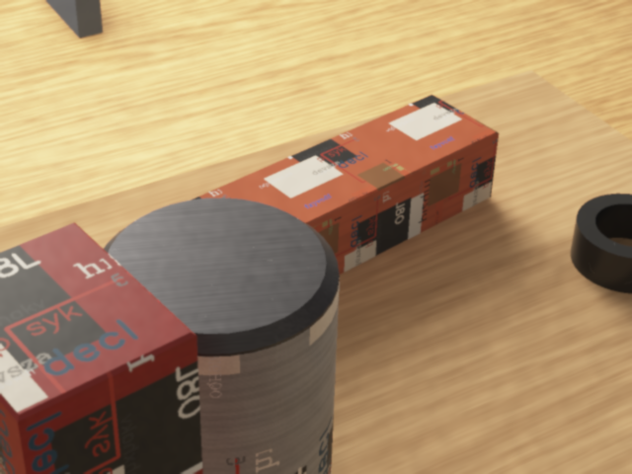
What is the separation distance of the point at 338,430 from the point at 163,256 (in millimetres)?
129

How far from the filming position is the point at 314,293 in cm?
37.4

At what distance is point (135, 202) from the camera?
0.597 meters

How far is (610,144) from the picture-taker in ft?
2.121

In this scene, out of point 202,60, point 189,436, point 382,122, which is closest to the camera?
point 189,436

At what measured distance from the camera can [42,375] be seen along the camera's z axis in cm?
23.2

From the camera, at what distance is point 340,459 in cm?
47.1

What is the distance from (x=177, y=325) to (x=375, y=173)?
31.8 centimetres

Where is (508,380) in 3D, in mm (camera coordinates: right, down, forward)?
(76, 57, 507)

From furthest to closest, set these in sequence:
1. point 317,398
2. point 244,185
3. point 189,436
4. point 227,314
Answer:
point 244,185 > point 317,398 > point 227,314 > point 189,436

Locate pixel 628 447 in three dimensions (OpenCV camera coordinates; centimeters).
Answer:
(11.6, 7.8, 47.9)

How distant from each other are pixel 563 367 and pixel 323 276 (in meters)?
0.169

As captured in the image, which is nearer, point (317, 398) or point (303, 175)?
point (317, 398)

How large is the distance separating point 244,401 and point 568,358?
19.1 cm

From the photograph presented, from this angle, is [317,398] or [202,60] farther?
[202,60]

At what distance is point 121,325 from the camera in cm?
24.4

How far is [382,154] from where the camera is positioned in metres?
0.567

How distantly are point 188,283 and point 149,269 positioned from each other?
1.4 centimetres

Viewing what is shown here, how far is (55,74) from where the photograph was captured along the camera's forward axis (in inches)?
90.00

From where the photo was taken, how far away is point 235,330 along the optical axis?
36.0 centimetres

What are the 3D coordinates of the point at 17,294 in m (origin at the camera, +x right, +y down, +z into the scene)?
(-0.058, 0.011, 0.250)

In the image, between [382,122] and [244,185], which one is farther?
[382,122]

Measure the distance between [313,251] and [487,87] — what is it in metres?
0.325
